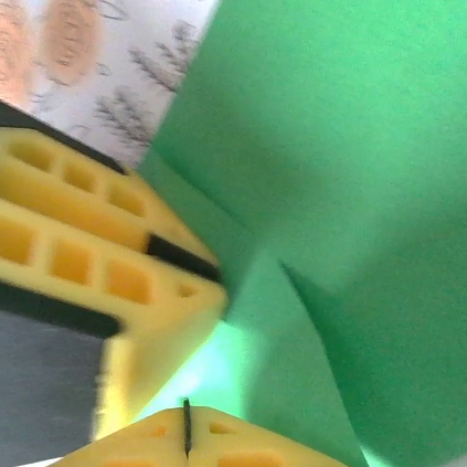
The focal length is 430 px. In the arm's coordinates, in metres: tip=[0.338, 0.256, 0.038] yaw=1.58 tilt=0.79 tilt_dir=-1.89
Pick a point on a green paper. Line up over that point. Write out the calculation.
Green paper: pixel (261, 370)
Going straight down, the gripper lands at: (231, 400)
Error right in the picture: about 0.007 m
Error up in the picture: about 0.010 m
Picture right, in the arm's axes = (cos(yaw), sin(yaw)) = (cos(1.58), sin(1.58)) = (-0.009, 1.000)
Picture up, in the arm's axes = (-sin(yaw), cos(yaw)) = (-1.000, -0.009)
Move = error right * picture right + error up * picture up = 0.007 * (-0.009, 1.000) + 0.010 * (-1.000, -0.009) = (-0.010, 0.007) m
Goal = tip + move = (0.338, 0.256) + (-0.010, 0.007) = (0.328, 0.263) m
Length of the move = sqrt((-0.010)^2 + 0.007^2) = 0.012 m
Lined up already (within 0.02 m)? 0.012 < 0.02, so yes
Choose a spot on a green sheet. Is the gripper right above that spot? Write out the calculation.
Green sheet: pixel (359, 131)
Going straight down, the gripper lands at: (231, 400)
Error right in the picture: about 0.024 m
Error up in the picture: about 0.061 m
Picture right, in the arm's axes = (cos(yaw), sin(yaw)) = (cos(1.58), sin(1.58)) = (-0.009, 1.000)
Picture up, in the arm's axes = (-sin(yaw), cos(yaw)) = (-1.000, -0.009)
Move = error right * picture right + error up * picture up = 0.024 * (-0.009, 1.000) + 0.061 * (-1.000, -0.009) = (-0.061, 0.023) m
Goal = tip + move = (0.338, 0.256) + (-0.061, 0.023) = (0.277, 0.279) m
Length of the move = sqrt((-0.061)^2 + 0.023^2) = 0.065 m
Lined up (within 0.02 m)? 0.065 >= 0.02, so no
